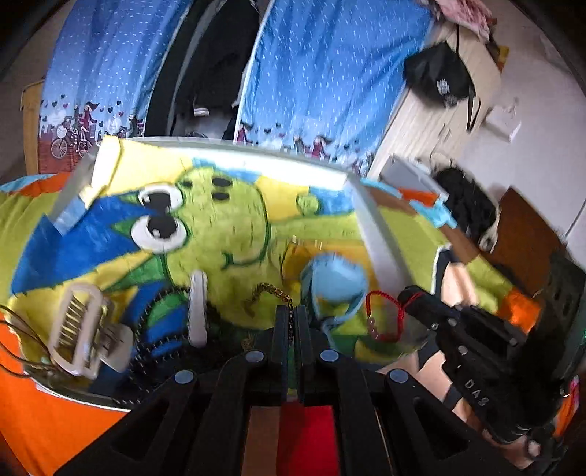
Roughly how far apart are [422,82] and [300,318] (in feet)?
3.764

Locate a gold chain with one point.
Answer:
(269,291)

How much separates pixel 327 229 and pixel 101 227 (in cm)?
24.3

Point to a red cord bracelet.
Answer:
(384, 296)

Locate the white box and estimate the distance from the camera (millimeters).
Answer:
(374, 233), 267 millimeters

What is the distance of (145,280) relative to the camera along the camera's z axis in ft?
0.495

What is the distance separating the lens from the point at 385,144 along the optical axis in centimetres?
98.8

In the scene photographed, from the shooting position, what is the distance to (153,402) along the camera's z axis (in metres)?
0.051

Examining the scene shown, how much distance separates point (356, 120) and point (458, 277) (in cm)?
76.6

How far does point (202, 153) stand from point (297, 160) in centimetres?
12.0

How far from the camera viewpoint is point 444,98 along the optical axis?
638 mm

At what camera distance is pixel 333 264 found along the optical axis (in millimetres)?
176

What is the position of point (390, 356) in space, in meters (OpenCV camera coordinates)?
(0.085, 0.087, 0.164)

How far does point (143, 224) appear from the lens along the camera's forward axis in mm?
175

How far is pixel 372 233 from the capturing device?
10.59 inches

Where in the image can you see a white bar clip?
[197, 307]

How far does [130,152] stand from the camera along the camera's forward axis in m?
0.185

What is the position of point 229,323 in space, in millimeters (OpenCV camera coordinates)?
(-45, 52, 160)

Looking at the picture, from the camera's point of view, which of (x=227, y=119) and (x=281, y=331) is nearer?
(x=281, y=331)

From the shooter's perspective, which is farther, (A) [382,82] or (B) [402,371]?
(A) [382,82]

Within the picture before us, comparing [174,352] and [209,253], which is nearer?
[174,352]
